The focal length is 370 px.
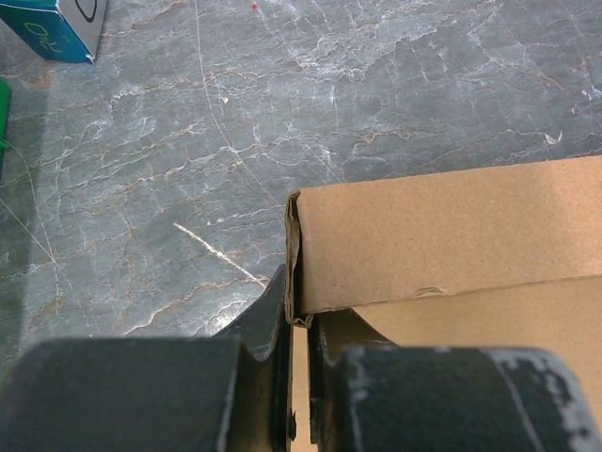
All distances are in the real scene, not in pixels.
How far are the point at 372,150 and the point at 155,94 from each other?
14.5 cm

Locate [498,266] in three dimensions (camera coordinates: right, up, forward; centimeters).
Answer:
(4.2, -0.9, 8.1)

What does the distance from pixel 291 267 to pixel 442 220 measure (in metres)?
0.037

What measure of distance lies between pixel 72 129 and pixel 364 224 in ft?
0.751

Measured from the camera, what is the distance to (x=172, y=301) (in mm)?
214

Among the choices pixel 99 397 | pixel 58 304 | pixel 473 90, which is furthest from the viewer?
pixel 473 90

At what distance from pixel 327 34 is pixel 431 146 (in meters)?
0.103

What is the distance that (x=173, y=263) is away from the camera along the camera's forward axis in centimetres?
21.8

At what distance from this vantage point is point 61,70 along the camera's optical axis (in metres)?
0.241

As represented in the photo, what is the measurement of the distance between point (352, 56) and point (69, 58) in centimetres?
18.6

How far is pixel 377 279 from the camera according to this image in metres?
0.081

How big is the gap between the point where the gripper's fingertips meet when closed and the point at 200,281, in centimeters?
9.1

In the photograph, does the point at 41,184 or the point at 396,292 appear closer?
the point at 396,292

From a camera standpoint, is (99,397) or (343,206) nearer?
(99,397)

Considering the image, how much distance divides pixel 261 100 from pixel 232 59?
3.5 cm

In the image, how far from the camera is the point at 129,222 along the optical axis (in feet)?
0.730

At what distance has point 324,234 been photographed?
85 mm

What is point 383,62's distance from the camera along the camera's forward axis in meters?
0.243

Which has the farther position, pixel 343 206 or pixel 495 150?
pixel 495 150

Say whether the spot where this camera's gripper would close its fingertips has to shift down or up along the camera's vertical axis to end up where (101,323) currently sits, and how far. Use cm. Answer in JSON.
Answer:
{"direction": "down", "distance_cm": 3.6}

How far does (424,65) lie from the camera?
242 millimetres

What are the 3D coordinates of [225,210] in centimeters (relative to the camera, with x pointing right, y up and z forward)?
(-4.9, 1.0, 22.4)

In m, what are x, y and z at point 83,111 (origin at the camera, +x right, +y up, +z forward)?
(-0.145, 0.074, 0.236)

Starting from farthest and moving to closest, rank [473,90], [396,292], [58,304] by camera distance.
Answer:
[473,90]
[58,304]
[396,292]

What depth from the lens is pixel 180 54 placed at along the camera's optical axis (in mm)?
244

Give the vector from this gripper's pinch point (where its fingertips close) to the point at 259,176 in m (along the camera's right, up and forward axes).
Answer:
(-0.027, 0.050, 0.079)

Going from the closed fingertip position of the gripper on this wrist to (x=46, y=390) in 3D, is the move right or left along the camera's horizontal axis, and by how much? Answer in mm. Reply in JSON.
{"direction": "left", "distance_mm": 20}
